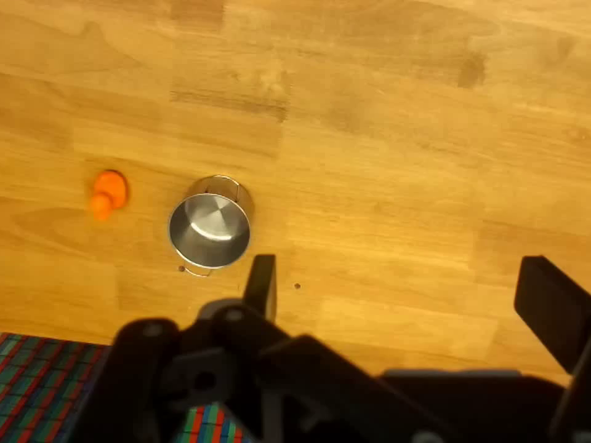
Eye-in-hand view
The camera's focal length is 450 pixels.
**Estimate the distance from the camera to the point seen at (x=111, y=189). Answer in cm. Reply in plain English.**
That's 54.0 cm.

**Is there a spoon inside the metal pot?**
No, it's empty

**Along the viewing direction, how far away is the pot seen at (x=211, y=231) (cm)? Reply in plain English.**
Maybe 58.9 cm.

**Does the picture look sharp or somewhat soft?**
Somewhat soft and blurry

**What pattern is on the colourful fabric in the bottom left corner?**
Multicoloured stripes and checks

